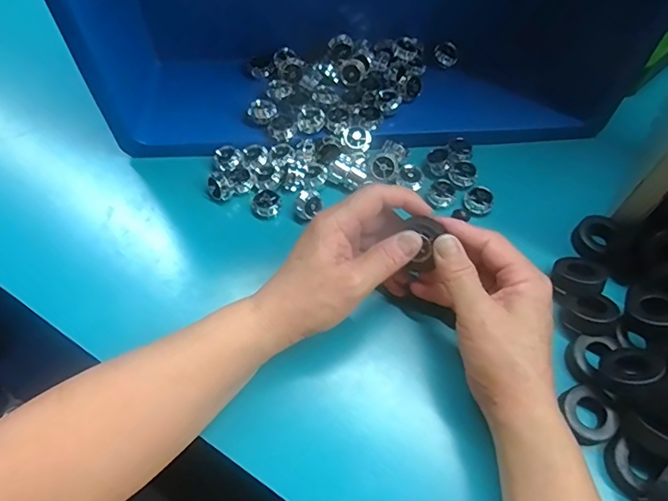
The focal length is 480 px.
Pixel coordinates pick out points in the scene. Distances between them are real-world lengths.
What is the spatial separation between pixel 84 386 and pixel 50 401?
0.02m

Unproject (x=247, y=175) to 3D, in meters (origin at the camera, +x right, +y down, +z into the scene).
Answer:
(-0.077, -0.066, 0.432)

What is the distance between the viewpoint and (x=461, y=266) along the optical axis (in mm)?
315

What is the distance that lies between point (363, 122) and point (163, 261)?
0.21m

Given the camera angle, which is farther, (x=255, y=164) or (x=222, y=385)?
(x=255, y=164)

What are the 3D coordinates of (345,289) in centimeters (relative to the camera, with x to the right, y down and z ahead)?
(0.7, 2.5, 30.6)

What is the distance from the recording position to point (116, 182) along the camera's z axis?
1.435 ft

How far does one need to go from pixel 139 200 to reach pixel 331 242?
205 mm

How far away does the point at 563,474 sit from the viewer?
10.40 inches

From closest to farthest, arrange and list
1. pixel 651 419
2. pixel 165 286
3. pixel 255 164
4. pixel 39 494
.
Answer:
pixel 39 494 < pixel 651 419 < pixel 165 286 < pixel 255 164

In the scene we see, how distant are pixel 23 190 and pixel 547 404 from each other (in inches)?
18.01

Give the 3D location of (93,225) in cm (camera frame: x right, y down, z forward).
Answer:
(-20.6, -2.1, 41.5)

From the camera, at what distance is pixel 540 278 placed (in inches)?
12.17

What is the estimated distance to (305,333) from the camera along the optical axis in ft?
1.04

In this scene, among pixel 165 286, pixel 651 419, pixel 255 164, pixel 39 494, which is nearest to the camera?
pixel 39 494

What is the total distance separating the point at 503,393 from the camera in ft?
0.93

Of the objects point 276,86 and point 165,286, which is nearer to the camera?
point 165,286

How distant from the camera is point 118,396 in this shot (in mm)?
288

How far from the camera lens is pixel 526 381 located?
0.918 feet

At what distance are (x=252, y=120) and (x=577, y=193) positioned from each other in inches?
14.90

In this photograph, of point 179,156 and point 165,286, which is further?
point 179,156

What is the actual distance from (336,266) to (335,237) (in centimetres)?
2.1

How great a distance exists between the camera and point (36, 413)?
28.0cm
